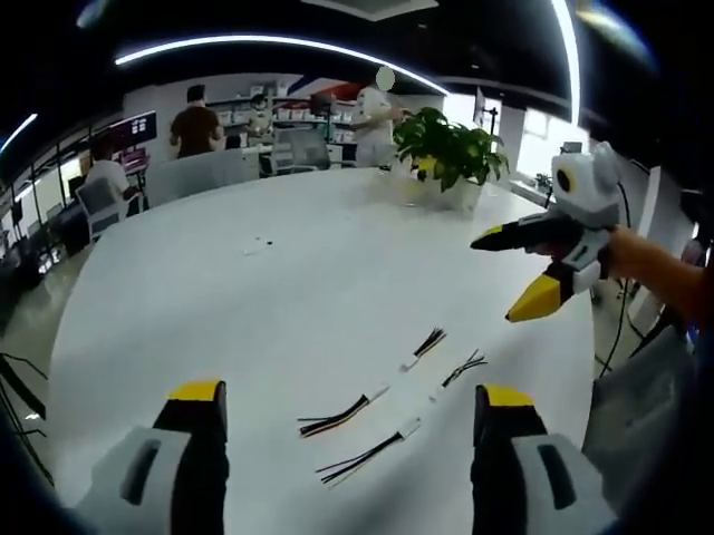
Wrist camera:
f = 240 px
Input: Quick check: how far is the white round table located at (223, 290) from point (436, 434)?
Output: I get 0.322m.
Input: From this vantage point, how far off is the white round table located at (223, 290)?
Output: 0.305m, roughly.
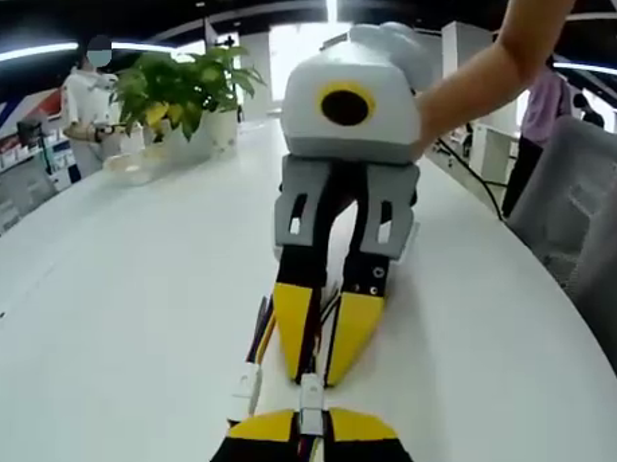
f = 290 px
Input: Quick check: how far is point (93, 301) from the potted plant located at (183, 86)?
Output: I get 0.524m.
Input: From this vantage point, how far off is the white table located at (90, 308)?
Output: 0.187m, roughly.
